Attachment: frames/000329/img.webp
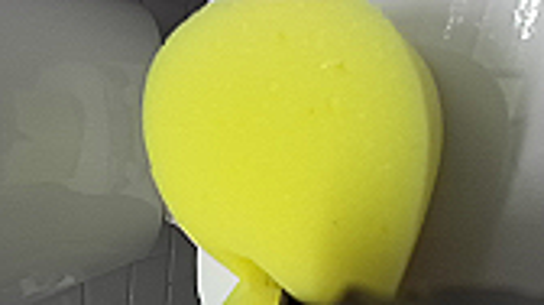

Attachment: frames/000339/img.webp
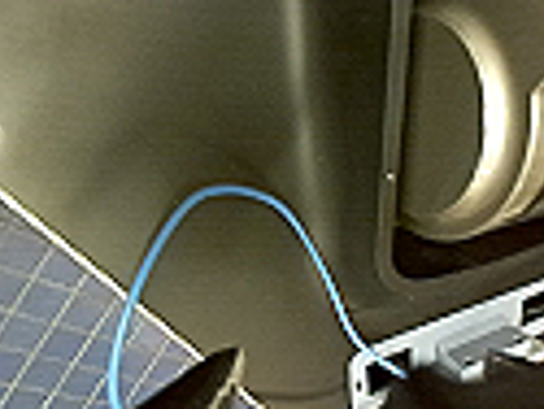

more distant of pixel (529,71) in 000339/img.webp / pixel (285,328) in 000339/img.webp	pixel (285,328) in 000339/img.webp
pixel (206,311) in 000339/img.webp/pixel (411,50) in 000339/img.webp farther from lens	pixel (206,311) in 000339/img.webp
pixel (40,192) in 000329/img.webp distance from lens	11 in
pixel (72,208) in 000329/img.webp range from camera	12 in
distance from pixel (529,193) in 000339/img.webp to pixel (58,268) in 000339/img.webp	20 in
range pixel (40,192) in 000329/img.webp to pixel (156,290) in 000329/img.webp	17 in
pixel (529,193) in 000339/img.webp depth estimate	6 in
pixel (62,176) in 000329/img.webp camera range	11 in
